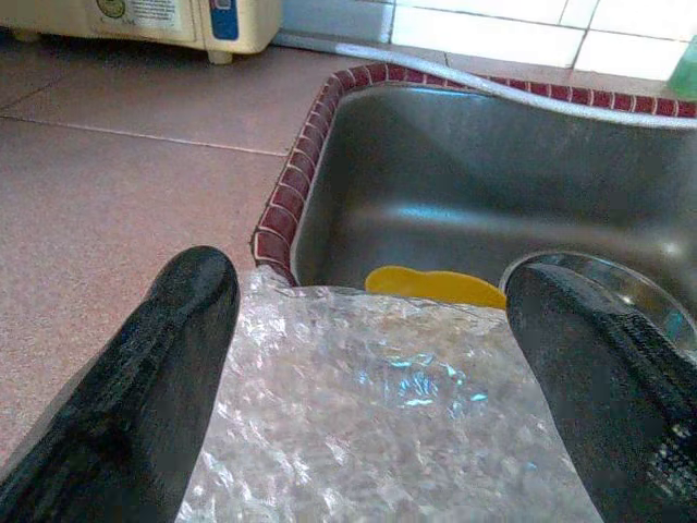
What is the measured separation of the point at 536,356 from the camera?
0.301 ft

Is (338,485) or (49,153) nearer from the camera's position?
(338,485)

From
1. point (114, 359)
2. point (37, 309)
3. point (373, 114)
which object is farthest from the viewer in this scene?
point (373, 114)

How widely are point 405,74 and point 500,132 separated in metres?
0.10

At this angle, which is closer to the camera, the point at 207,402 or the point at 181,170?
the point at 207,402

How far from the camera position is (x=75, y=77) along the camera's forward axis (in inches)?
12.03

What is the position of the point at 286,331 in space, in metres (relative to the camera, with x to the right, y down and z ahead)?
(-0.017, 0.018, 0.116)

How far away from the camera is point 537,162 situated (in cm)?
42.4

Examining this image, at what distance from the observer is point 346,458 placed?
3.91 inches

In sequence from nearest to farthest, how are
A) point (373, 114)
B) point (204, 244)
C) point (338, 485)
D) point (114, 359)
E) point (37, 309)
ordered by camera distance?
point (114, 359) < point (338, 485) < point (37, 309) < point (204, 244) < point (373, 114)

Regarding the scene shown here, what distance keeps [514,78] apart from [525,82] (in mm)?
15

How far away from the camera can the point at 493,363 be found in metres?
0.11

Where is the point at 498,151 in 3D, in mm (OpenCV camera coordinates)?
(139, -105, 423)

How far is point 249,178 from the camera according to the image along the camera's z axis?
0.24 metres

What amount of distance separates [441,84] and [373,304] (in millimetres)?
330

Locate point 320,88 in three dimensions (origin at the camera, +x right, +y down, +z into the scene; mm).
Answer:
(-25, -134, 343)

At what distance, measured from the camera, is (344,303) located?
120mm

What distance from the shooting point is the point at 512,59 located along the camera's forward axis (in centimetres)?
45.3

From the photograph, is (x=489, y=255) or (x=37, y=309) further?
(x=489, y=255)

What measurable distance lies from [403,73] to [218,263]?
357 mm

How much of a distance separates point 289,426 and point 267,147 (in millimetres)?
199

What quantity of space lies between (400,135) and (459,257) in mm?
130

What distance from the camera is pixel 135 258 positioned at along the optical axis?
18.5 centimetres
